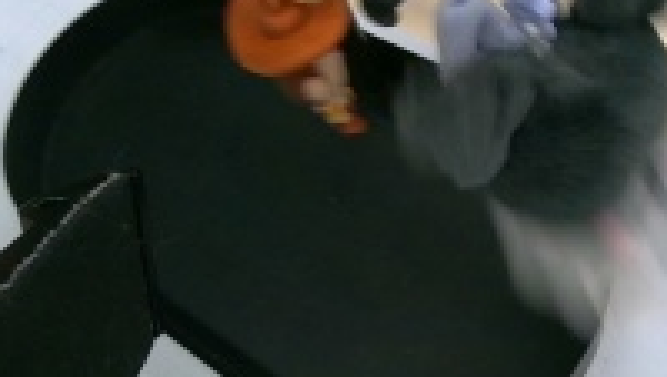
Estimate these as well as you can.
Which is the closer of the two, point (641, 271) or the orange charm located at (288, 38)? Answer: The orange charm located at (288, 38) is the nearer one.
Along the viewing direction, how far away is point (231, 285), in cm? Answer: The camera is 32.4 cm from point (231, 285).
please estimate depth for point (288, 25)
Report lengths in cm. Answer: Approximately 21.6 cm.
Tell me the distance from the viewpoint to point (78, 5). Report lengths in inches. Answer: 17.0 in or so.
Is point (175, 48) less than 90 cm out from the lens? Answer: yep
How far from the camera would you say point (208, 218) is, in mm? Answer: It's 343 mm away.
